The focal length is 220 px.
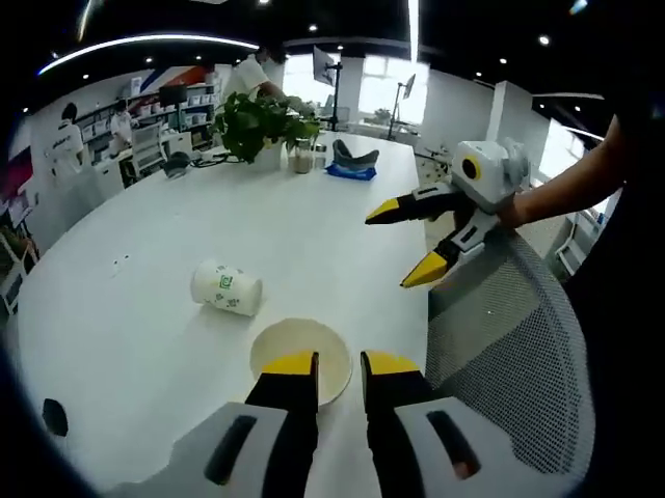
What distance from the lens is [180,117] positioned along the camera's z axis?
2.595 m

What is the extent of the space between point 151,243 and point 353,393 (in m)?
0.510

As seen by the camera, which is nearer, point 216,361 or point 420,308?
point 216,361

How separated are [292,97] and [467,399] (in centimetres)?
90.8

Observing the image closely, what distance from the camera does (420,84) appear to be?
3.934m

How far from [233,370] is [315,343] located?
0.141 meters

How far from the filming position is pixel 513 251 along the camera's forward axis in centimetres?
23.2

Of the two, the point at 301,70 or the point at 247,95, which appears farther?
the point at 301,70

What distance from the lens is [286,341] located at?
6.22 inches

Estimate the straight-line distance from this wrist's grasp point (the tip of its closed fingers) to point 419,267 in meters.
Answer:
0.126

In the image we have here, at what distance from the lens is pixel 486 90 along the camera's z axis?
3377mm

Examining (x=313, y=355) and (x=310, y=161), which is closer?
(x=313, y=355)

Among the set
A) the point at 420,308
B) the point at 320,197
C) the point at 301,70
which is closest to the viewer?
the point at 420,308

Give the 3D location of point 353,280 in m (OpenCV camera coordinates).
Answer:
(0.027, 0.054, 0.360)

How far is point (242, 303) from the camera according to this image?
0.835ft

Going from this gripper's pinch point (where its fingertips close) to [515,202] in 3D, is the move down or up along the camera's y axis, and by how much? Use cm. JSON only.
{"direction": "up", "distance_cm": 10.9}

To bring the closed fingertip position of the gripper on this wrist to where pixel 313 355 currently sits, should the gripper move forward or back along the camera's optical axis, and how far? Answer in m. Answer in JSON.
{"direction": "back", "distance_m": 0.020}

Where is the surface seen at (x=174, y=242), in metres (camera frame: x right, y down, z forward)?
(-0.360, -0.012, 0.387)

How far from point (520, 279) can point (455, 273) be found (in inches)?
4.67

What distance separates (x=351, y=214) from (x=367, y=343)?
0.346 metres

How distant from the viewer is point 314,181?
27.98 inches

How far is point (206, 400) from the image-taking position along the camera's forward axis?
0.173 meters

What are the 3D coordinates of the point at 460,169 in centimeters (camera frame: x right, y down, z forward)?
(14.1, -8.9, 21.2)

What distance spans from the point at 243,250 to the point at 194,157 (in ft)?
2.759

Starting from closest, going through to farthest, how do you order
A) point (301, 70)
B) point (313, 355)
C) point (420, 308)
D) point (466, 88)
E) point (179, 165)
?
point (313, 355) → point (420, 308) → point (179, 165) → point (466, 88) → point (301, 70)

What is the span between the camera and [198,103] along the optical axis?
3.730 metres

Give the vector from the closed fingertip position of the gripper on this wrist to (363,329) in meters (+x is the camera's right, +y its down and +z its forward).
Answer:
(0.038, 0.062, 0.163)
